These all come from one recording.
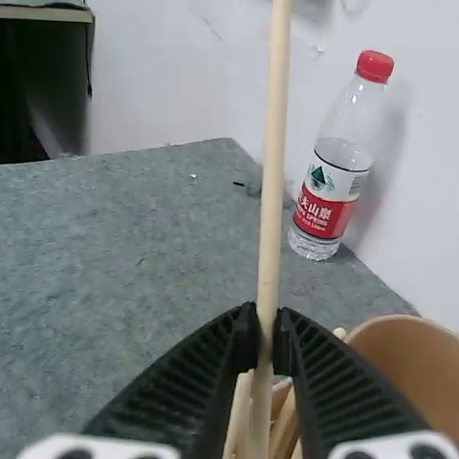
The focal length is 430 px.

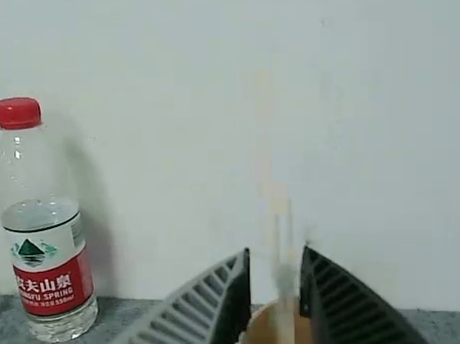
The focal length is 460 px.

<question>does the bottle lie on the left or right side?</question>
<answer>Left.</answer>
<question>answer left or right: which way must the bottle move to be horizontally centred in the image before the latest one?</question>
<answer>Left.</answer>
